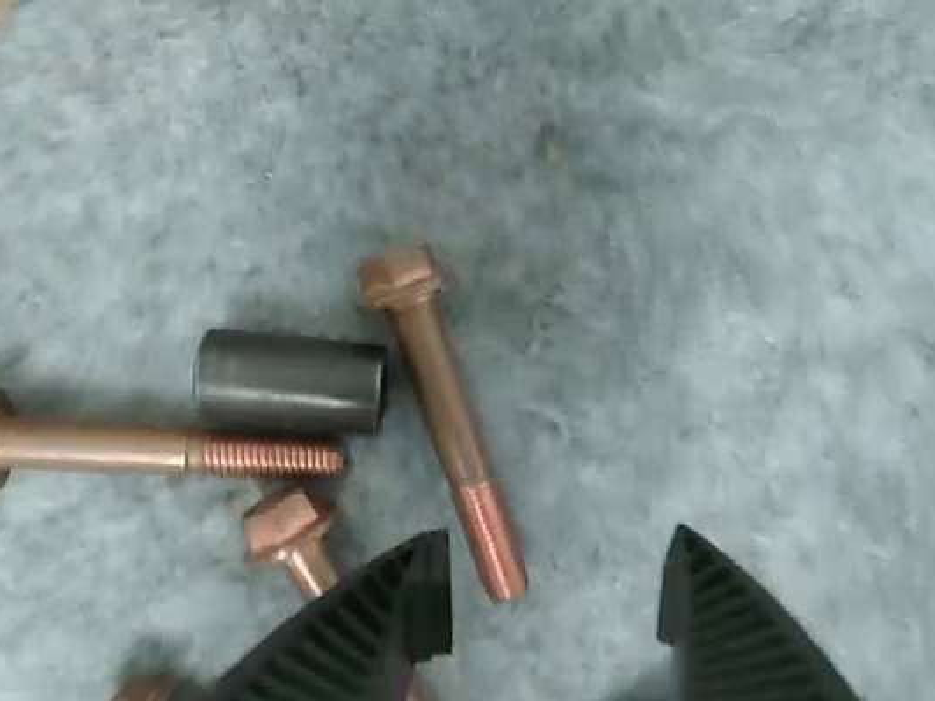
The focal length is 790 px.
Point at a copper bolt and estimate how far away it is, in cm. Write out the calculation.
Location: (401, 281)
Edges: (390, 252), (497, 600)
Apparent size = sqrt((497 - 390)^2 + (600 - 252)^2) = 364 px
Real size: about 7.4 cm
Depth = focal length * real size / apparent size = 790 * 7.4 / 364 = 16.1 cm
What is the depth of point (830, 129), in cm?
16.5
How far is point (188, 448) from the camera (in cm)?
15.5
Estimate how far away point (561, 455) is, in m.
0.169
